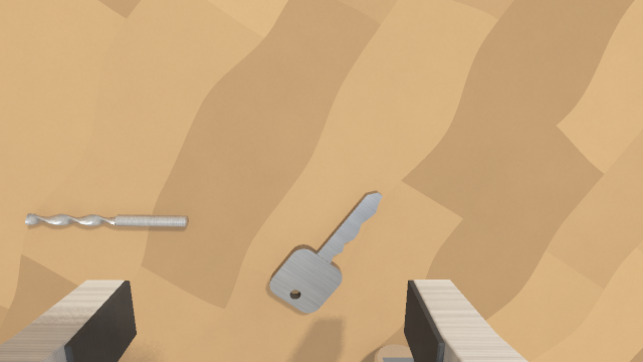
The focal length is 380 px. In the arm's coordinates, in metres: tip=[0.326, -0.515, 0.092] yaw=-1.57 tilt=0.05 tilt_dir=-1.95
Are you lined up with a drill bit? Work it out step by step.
Drill bit: pixel (112, 220)
Where the gripper would land: (277, 239)
Error right in the image ≈ -0.055 m
Error up in the image ≈ 0.010 m
Image right, in the arm's axes = (cos(yaw), sin(yaw)) = (cos(-1.57), sin(-1.57)) = (0.001, -1.000)
Image up, in the arm's axes = (-sin(yaw), cos(yaw)) = (1.000, 0.001)
Move = error right × image right + error up × image up = -0.055 × (0.001, -1.000) + 0.010 × (1.000, 0.001) = (0.010, 0.055) m
Goal = tip + move = (0.326, -0.515) + (0.010, 0.055) = (0.336, -0.460) m
Distance to move = √(0.010² + 0.055²) = 0.056 m
Lined up (within 0.02 m)? 0.056 ≥ 0.02, so no
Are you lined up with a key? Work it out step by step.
Key: pixel (318, 264)
Where the gripper would land: (277, 239)
Error right in the image ≈ 0.015 m
Error up in the image ≈ -0.008 m
Image right, in the arm's axes = (cos(yaw), sin(yaw)) = (cos(-1.57), sin(-1.57)) = (0.001, -1.000)
Image up, in the arm's axes = (-sin(yaw), cos(yaw)) = (1.000, 0.001)
Move = error right × image right + error up × image up = 0.015 × (0.001, -1.000) + (-0.008) × (1.000, 0.001) = (-0.008, -0.015) m
Goal = tip + move = (0.326, -0.515) + (-0.008, -0.015) = (0.318, -0.530) m
Distance to move = √((-0.008)² + (-0.015)²) = 0.017 m
Lined up (within 0.02 m)? 0.017 < 0.02, so yes
